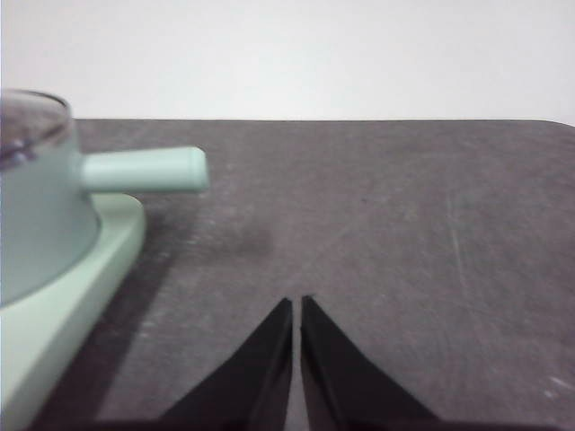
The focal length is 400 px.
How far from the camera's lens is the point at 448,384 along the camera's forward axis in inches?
10.11

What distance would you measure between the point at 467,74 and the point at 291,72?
0.29 meters

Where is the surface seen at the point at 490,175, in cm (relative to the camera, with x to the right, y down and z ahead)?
(24.7, -4.9, 51.6)

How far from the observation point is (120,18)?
644 mm

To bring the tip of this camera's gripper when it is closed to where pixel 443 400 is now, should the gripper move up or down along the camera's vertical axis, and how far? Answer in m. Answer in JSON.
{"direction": "down", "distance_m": 0.084}

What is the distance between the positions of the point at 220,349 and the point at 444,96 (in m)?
0.58

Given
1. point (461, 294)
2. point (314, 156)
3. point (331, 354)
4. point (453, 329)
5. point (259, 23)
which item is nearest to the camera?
point (331, 354)

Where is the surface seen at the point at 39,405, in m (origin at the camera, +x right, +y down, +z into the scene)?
(-0.135, 0.101, 0.214)

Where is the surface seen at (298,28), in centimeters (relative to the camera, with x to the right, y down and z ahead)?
(0.6, -29.5, 64.4)

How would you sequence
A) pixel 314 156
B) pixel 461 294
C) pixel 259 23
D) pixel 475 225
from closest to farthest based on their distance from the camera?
pixel 461 294, pixel 475 225, pixel 314 156, pixel 259 23

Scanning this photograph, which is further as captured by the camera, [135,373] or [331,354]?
[135,373]

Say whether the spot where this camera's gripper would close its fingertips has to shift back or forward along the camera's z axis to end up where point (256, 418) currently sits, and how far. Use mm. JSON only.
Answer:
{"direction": "back", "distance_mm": 53}

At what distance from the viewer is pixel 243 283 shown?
340 mm

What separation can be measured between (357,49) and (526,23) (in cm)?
26.2

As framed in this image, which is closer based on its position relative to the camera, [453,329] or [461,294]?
[453,329]

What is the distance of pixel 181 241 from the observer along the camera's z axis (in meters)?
0.39

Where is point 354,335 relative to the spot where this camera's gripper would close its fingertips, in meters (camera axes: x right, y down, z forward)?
(0.042, 0.058, 0.168)

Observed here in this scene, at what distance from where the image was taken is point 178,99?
0.70 metres

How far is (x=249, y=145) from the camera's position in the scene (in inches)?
23.87

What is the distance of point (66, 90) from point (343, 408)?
788 mm

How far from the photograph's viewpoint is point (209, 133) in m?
0.65

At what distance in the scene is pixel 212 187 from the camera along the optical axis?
19.29 inches

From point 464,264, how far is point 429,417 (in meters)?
0.32

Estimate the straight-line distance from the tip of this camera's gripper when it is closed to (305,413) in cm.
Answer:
14.6

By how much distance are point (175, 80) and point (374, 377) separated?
696 mm

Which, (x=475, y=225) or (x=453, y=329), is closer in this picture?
(x=453, y=329)

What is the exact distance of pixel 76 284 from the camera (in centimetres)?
25.7
